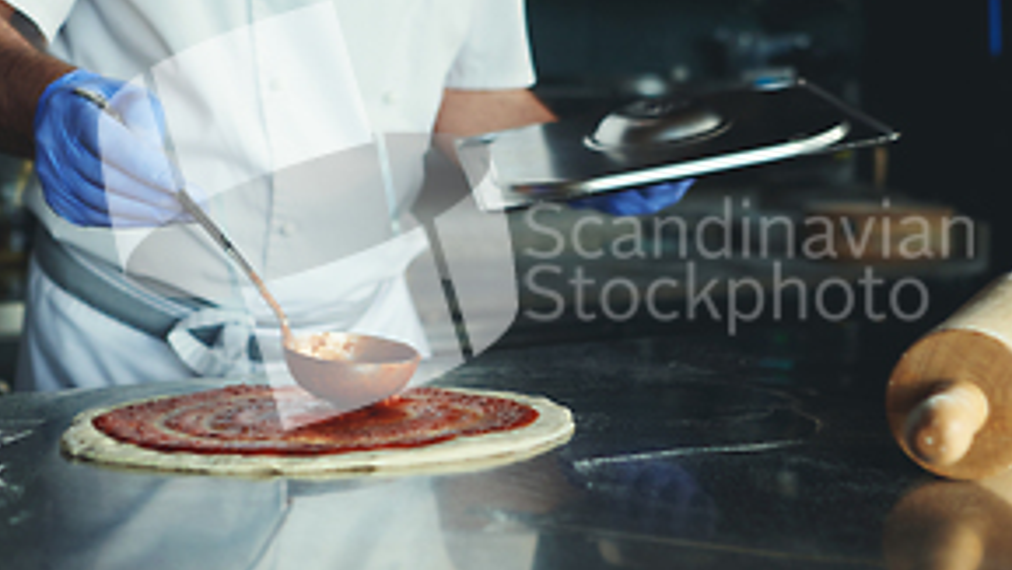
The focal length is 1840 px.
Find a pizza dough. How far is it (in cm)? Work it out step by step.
Pixel: (320, 463)
Edge pixels: (64, 442), (572, 435)
Apparent span = sqrt((572 - 64)^2 + (442 - 435)^2) = 508 px
True span: about 29.3 cm
Depth = focal length * true span / apparent span = 1840 * 29.3 / 508 = 106.1 cm
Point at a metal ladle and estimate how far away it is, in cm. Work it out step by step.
Pixel: (309, 351)
Edge pixels: (71, 89), (386, 396)
Apparent span = sqrt((386 - 71)^2 + (396 - 89)^2) = 440 px
True span: about 27.3 cm
Depth = focal length * true span / apparent span = 1840 * 27.3 / 440 = 114.2 cm
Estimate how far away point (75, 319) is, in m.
1.473
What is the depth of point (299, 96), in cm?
150.6
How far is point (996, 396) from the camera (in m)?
0.990
